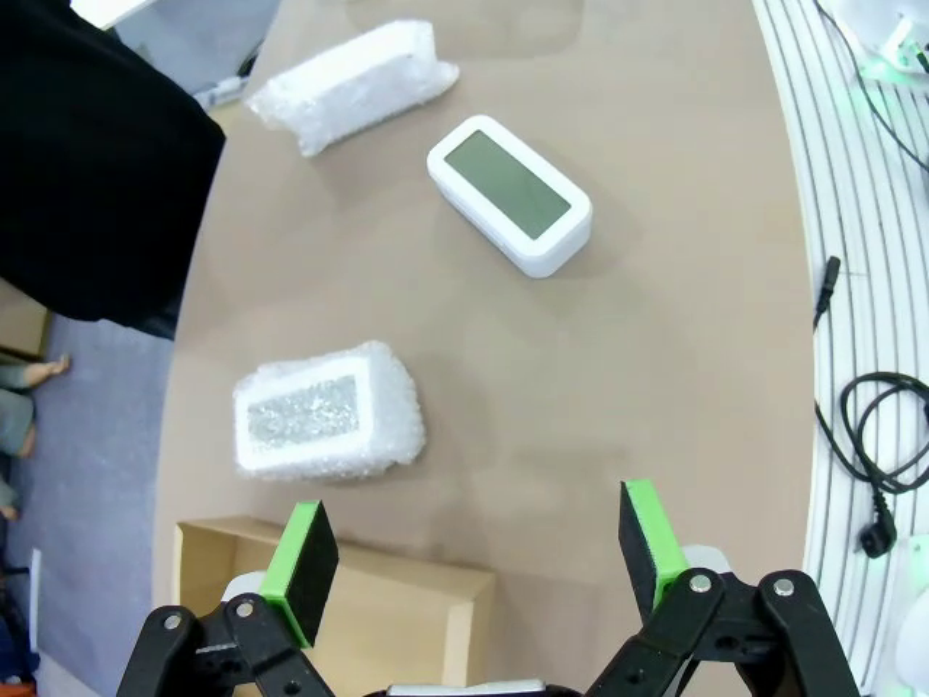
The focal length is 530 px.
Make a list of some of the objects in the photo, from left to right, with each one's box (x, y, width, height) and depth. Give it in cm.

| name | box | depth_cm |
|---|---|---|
| cardboard box | [173, 517, 321, 180] | 39.0 |
| bubble-wrapped white device | [234, 341, 191, 138] | 35.7 |
| bubble-wrapped white device | [247, 20, 212, 137] | 42.2 |
| white digital clock | [427, 115, 165, 162] | 38.2 |
| black power cable | [814, 257, 115, 301] | 39.6 |

